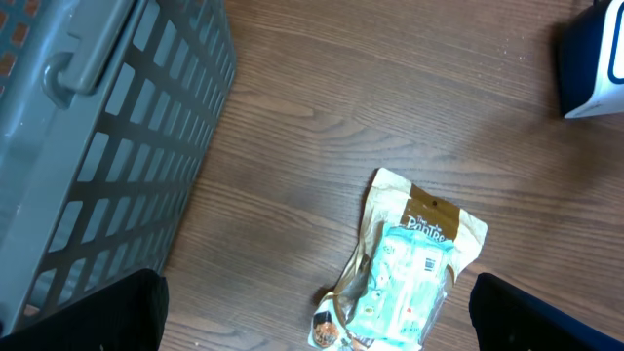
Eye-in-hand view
approach-axis distance from fingertips to the snack pouch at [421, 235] (centimeters): 21.3
tool tip to the white barcode scanner (centimeters): 42.6
the snack pouch L-R distance from jaws (centimeters; use signs: + is right): 11.9
